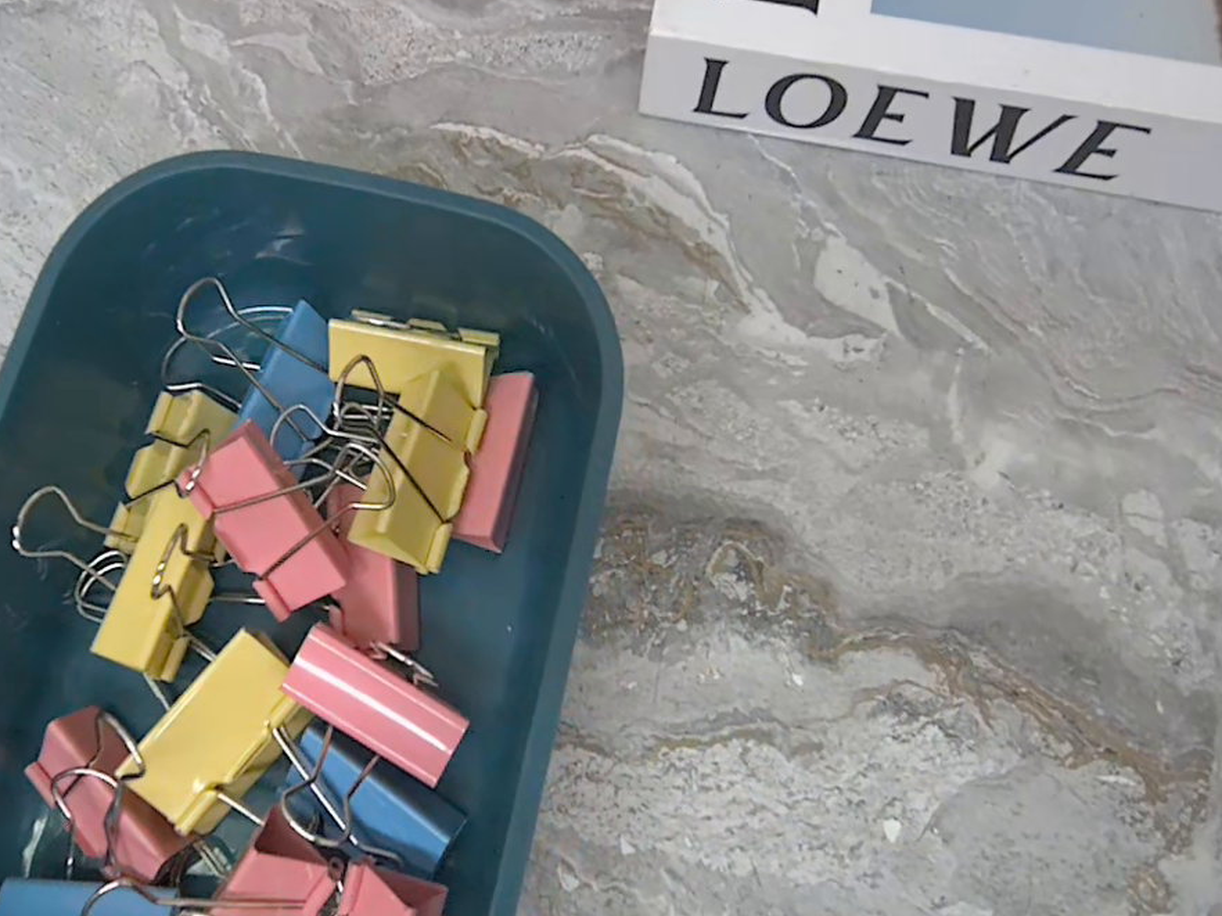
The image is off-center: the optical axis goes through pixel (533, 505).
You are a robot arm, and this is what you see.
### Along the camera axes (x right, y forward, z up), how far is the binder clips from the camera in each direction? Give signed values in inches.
-2.7, 10.5, -1.8

